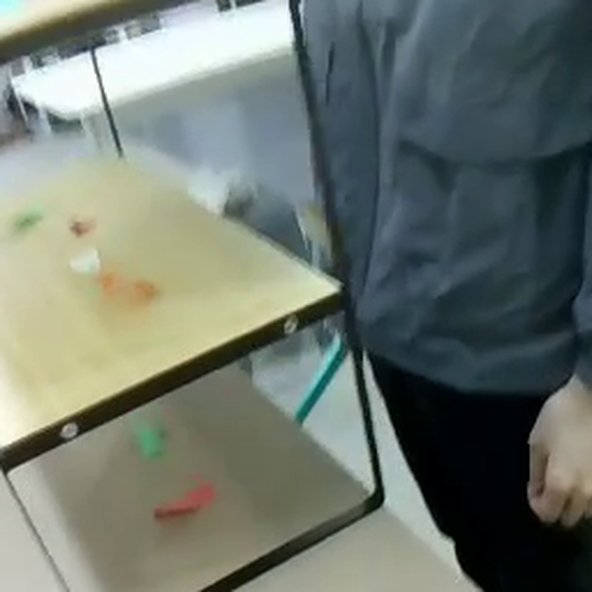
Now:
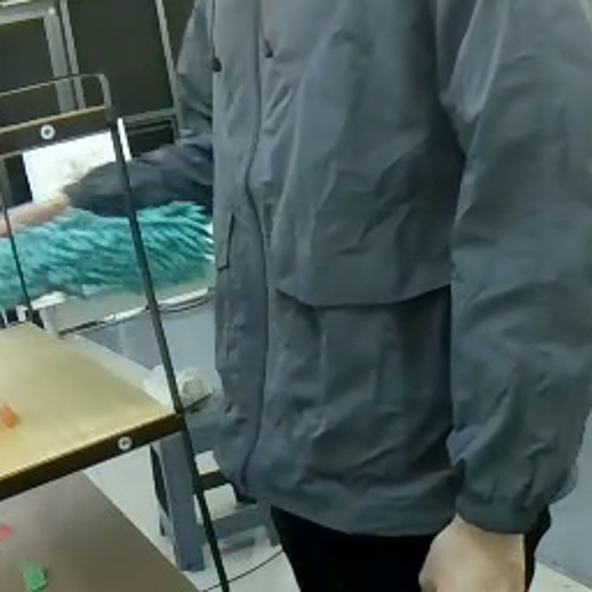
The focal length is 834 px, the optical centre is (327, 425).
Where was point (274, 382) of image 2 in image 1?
[387, 232]
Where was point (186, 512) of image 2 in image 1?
hidden
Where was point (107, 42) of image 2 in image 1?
out of view
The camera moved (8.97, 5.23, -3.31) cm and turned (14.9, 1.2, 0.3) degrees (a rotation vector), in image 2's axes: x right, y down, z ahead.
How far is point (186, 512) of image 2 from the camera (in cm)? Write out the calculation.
In image 1: hidden, so can't triangulate
Estimated depth: about 232.7 cm
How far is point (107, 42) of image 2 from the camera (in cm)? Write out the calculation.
In image 1: out of view, so can't triangulate
Estimated depth: about 575.1 cm
